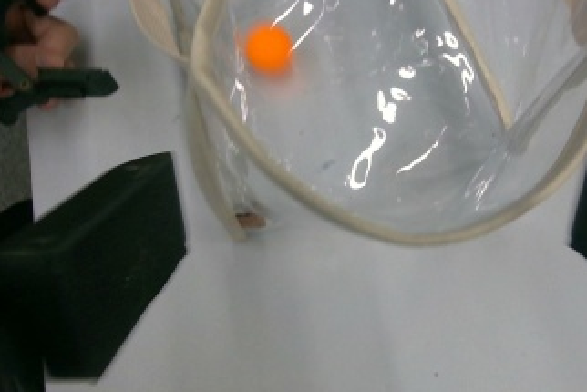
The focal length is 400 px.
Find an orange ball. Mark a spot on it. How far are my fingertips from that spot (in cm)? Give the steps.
Where the fingertips would meet: at (380, 196), depth ~ 11.2 cm
Orange ball: at (268, 42), depth ~ 33.7 cm
Forward = object depth - fingertip depth = 33.7 - 11.2 = 22.5 cm
Right of the fingertips ~ -7.7 cm
Down from the fingertips ~ -11.7 cm
Distance = sqrt(forward**2 + right**2 + down**2) = sqrt(22.5**2 + (-7.7)**2 + (-11.7)**2) = 26.5 cm
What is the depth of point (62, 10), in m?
0.379
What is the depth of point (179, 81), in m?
0.353
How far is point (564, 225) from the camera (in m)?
0.312
